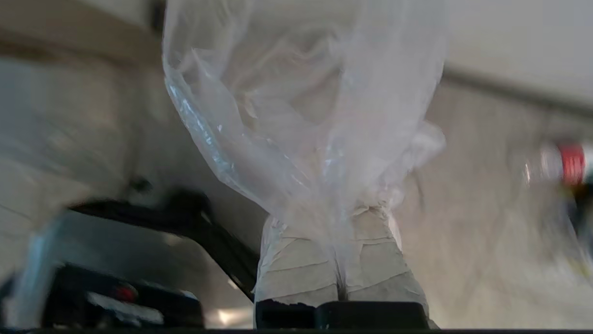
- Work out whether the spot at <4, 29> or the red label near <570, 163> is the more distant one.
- The red label near <570, 163>
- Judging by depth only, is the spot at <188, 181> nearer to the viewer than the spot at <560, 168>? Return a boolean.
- False
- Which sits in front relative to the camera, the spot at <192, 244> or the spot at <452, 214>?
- The spot at <192, 244>
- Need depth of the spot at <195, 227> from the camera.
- 19.6 inches
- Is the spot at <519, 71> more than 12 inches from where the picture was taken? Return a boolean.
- True
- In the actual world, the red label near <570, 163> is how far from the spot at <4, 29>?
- 34.4 inches
